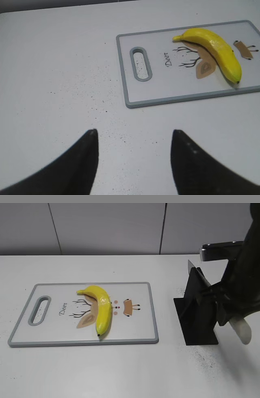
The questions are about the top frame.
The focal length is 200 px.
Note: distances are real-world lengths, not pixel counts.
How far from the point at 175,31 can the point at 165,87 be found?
18.6 cm

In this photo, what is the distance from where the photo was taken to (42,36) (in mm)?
535

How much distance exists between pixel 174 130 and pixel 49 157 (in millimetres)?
219

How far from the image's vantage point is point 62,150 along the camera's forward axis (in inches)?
13.61

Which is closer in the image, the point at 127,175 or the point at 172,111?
the point at 127,175

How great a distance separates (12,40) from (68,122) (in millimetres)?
312

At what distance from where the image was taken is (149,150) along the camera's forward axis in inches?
13.40

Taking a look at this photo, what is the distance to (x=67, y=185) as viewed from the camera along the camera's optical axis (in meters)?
0.07

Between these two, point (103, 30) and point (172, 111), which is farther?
point (103, 30)

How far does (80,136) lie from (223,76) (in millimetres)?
314

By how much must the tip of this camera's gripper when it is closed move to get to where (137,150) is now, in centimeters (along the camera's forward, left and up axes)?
(22.1, -0.8, -6.9)

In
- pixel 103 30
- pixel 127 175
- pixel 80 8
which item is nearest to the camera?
pixel 127 175

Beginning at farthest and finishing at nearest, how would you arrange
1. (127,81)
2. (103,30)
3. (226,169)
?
1. (103,30)
2. (127,81)
3. (226,169)

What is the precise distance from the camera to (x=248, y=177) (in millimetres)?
310

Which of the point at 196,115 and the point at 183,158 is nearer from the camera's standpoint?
the point at 183,158

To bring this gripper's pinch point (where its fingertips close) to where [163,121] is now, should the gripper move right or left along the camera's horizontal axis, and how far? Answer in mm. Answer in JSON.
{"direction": "right", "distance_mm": 57}

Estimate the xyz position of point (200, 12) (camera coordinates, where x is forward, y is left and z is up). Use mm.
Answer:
(577, -197, 229)

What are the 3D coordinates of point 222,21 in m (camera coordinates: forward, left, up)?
(0.547, -0.247, 0.193)

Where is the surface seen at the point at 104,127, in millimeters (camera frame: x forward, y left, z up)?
(370, 50, -66)

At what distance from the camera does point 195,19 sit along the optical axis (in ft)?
1.83

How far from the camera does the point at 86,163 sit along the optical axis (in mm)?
94

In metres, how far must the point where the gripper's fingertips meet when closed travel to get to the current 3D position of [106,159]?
0.23

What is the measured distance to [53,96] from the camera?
1.362 feet

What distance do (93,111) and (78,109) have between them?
1.13 inches

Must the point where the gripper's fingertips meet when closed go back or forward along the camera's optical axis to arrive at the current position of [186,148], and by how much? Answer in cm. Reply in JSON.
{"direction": "back", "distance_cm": 2.6}

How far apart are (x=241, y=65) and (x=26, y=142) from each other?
0.46 meters

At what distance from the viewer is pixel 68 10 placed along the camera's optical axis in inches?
23.83
